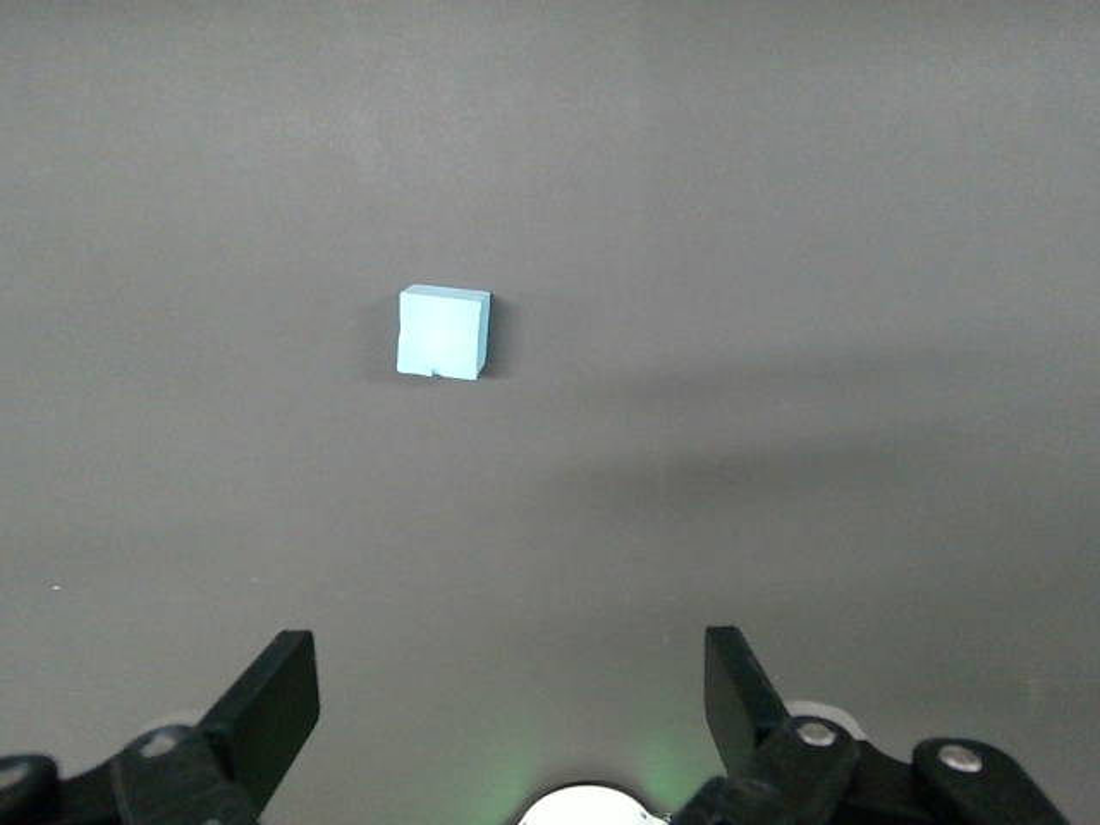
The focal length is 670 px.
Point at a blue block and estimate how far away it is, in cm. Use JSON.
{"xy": [444, 332], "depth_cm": 49.6}
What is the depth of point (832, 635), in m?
0.63
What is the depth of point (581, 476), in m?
0.59
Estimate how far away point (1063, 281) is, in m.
0.54
